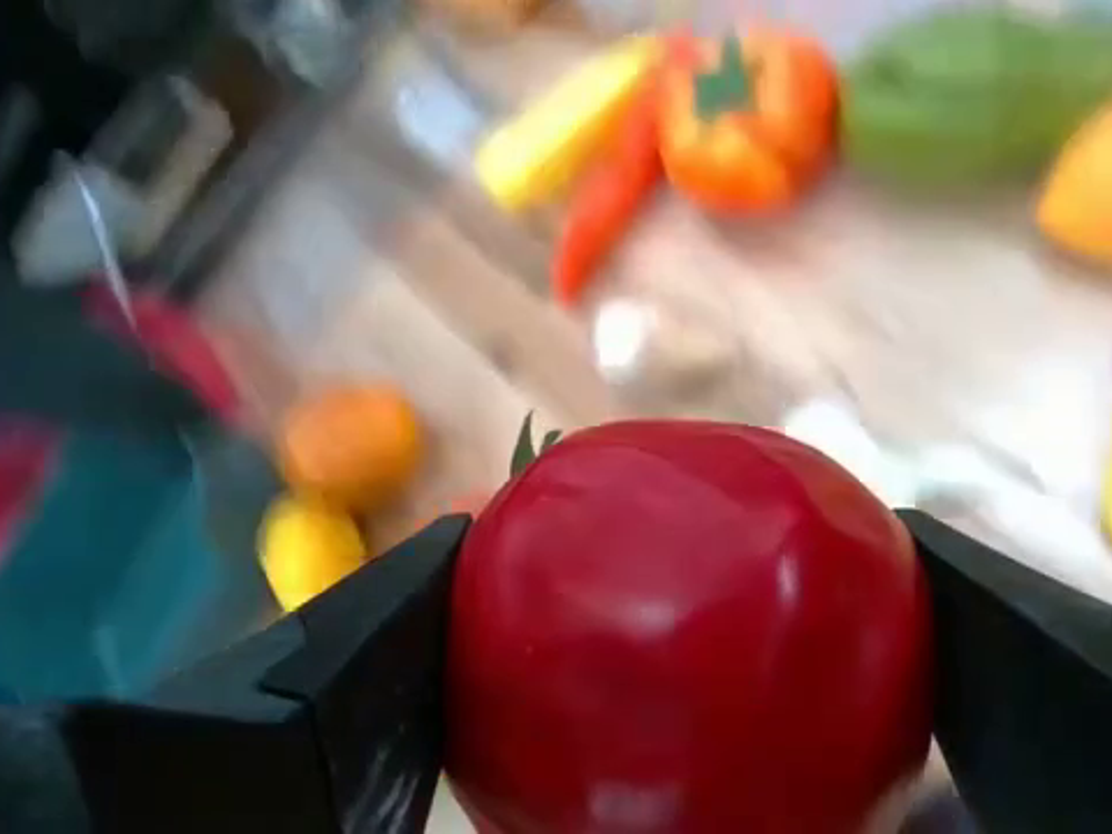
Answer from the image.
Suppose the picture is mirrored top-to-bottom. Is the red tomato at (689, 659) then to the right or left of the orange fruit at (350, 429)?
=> right
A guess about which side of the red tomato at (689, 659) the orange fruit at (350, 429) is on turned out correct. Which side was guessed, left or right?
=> left
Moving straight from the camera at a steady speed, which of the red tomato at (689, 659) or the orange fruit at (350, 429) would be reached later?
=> the orange fruit
